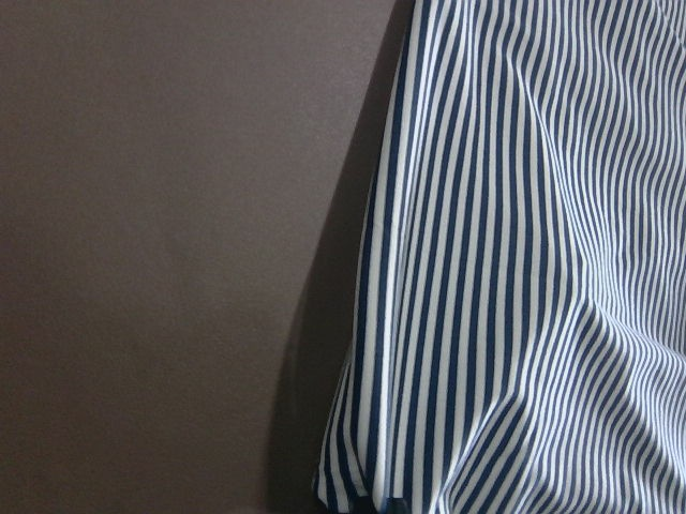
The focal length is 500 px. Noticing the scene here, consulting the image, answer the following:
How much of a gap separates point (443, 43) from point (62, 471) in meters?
0.194

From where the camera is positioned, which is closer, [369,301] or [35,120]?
[35,120]

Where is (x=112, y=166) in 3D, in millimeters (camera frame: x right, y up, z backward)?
(-65, 26, -141)

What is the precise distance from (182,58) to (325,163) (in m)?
0.056

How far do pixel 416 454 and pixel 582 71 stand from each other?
19.5 cm

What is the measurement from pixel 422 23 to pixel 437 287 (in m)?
0.104

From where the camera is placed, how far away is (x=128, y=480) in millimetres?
137

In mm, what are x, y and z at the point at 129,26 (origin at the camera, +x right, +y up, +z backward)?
(-63, 69, -146)

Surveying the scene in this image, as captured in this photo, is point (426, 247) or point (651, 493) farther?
point (651, 493)

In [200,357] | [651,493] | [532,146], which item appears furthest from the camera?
[651,493]

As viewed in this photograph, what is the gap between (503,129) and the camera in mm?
206

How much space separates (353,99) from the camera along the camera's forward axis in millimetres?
182

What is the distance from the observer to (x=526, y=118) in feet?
0.694

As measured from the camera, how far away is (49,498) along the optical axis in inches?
5.05

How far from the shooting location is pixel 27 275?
129 millimetres

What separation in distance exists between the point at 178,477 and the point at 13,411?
4.7 cm

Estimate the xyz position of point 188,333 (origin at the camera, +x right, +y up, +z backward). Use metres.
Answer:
(-0.046, -0.022, -0.148)

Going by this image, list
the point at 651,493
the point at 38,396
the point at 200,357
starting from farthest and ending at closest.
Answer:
1. the point at 651,493
2. the point at 200,357
3. the point at 38,396

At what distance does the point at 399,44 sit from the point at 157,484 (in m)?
0.173

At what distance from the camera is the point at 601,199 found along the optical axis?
239 millimetres

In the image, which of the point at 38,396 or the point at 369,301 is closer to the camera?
the point at 38,396

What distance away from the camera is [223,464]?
0.151m

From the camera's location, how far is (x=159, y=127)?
0.485 ft
